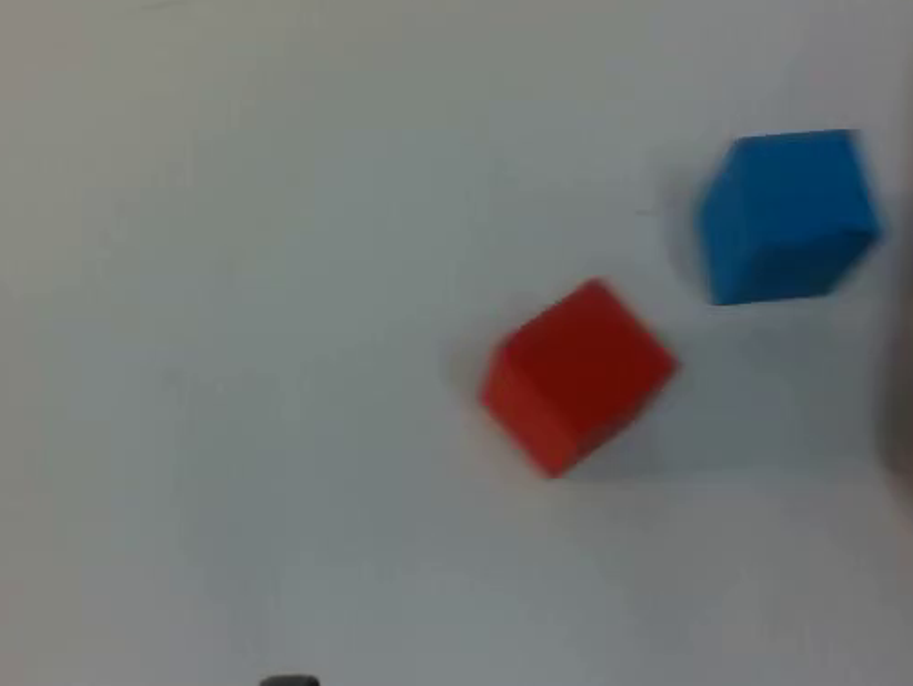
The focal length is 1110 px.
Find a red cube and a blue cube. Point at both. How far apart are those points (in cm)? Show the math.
Red cube: at (579, 377), depth ≈ 40.2 cm
Blue cube: at (788, 213), depth ≈ 42.6 cm
Gap in the image plane ≈ 10.5 cm
Depth gap = 42.6 − 40.2 = 2.4 cm
Distance = √(gap in the image plane² + depth gap²) = √(10.5² + 2.4²) = 10.8 cm
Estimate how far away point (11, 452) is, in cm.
44.0
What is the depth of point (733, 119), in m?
0.506
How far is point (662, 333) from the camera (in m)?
0.465
